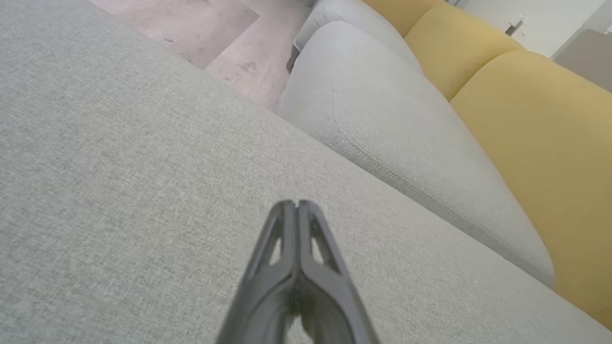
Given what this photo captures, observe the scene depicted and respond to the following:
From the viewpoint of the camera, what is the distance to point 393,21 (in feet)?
8.68

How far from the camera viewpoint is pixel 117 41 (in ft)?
1.11

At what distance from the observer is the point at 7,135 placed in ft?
0.62

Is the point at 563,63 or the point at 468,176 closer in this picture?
the point at 468,176

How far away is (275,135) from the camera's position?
0.37 meters

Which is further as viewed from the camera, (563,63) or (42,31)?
(563,63)

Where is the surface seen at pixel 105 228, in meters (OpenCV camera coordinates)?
(-0.094, 0.027, 0.182)

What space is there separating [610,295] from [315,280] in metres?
0.86

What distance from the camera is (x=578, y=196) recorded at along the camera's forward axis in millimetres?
866

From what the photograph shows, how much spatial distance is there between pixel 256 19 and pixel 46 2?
1.94m

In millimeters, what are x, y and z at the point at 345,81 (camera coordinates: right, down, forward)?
(81, -184, 821)

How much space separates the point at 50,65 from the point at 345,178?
254 mm

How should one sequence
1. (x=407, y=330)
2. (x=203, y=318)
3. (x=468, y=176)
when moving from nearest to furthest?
1. (x=203, y=318)
2. (x=407, y=330)
3. (x=468, y=176)

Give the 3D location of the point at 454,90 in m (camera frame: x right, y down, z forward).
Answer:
(0.621, -0.341, 1.697)

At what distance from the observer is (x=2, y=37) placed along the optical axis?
24.7 cm

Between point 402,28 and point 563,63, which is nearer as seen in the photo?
point 563,63

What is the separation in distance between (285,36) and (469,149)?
60.70 inches

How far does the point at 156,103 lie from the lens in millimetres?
286

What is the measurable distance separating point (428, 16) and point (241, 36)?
1312 mm

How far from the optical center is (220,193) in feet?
0.81

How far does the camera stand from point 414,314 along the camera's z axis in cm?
27.1

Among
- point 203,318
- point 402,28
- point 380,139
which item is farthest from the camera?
point 402,28

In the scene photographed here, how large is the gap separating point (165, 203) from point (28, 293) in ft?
0.27
